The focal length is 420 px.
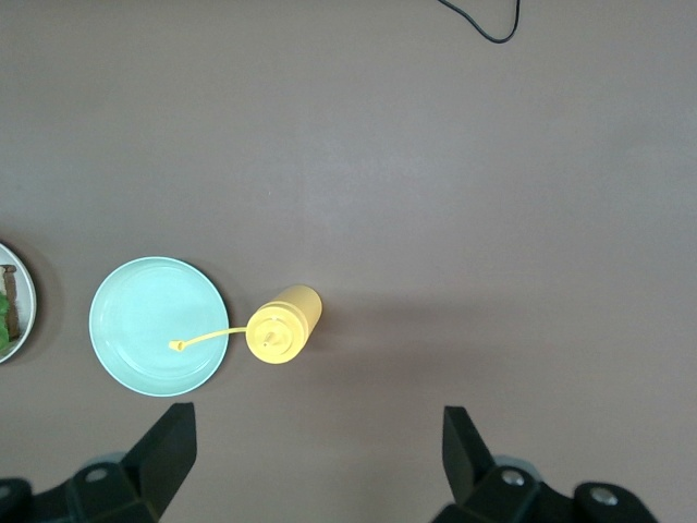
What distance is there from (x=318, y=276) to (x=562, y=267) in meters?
0.342

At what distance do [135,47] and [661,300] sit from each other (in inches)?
32.08

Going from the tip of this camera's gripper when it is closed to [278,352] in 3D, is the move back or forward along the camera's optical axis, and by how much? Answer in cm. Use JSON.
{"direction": "forward", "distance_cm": 26.7}

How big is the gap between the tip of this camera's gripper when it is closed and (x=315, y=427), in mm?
488

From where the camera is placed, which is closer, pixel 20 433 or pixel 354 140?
pixel 354 140

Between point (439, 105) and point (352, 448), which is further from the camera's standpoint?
point (352, 448)

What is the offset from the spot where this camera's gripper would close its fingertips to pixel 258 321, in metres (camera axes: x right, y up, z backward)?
(-0.085, -0.001, -0.273)

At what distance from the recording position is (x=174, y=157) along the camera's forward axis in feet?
1.935

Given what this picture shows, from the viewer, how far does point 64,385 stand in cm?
62.1

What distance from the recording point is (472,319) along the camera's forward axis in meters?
0.595

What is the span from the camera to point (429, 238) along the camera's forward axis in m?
0.588

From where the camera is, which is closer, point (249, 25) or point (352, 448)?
point (249, 25)

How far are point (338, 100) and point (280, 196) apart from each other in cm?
15.4

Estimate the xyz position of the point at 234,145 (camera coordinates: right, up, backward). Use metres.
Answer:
(-0.162, 0.164, -0.586)

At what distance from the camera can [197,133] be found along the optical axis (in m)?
0.586

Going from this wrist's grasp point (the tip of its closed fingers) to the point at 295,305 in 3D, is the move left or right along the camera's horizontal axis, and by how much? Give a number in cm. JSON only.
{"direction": "left", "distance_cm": 5.1}

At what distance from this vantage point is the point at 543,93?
56.9 centimetres

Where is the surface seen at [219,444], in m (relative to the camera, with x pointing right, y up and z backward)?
(-0.195, -0.268, -0.622)

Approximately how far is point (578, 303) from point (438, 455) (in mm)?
298

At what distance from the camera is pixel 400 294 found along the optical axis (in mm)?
596

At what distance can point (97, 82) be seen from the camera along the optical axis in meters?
0.584

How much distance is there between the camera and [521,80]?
22.37 inches

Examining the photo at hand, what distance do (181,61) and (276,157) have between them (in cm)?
18.6

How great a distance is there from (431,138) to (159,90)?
384 millimetres

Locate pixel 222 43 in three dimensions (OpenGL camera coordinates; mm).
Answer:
(-177, 303, -575)
